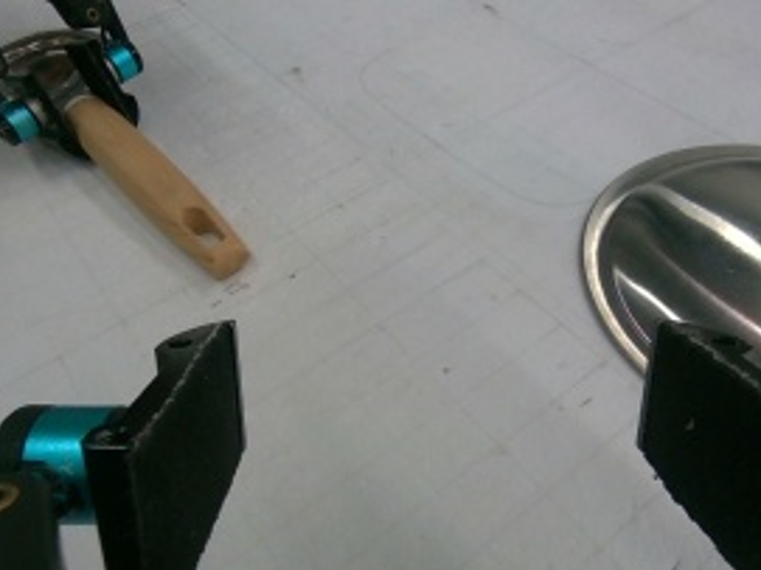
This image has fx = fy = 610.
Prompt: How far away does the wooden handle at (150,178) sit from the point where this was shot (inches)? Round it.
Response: ~9 inches

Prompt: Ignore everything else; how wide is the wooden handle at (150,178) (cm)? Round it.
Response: ~2 centimetres

